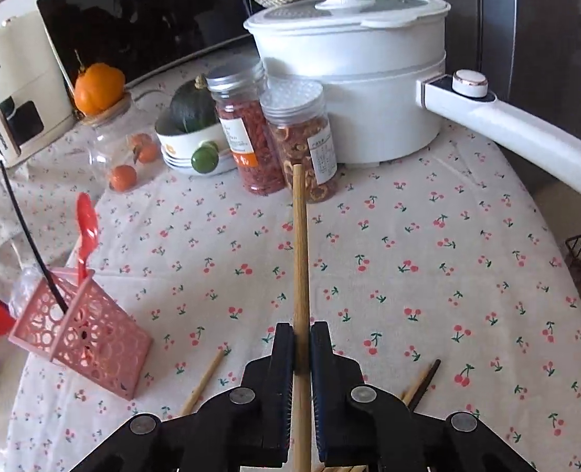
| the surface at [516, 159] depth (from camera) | 0.514m |
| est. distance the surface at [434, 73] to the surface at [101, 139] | 0.439m |
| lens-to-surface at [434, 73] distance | 0.280m |
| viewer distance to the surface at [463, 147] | 0.356m |
